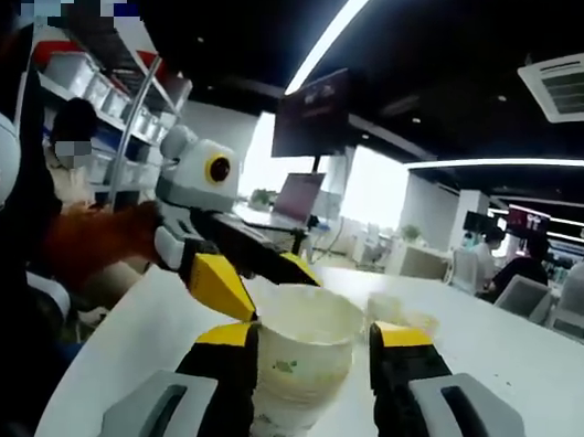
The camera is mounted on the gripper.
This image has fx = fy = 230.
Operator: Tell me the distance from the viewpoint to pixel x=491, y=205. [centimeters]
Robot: around 549.3 cm
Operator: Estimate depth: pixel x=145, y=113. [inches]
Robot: around 73.8 in
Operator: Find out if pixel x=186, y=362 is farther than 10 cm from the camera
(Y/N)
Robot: N
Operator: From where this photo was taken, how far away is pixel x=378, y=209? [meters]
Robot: around 5.666 m
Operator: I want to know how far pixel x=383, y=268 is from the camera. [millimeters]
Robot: around 4289 mm
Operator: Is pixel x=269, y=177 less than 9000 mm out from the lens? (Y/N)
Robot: Y
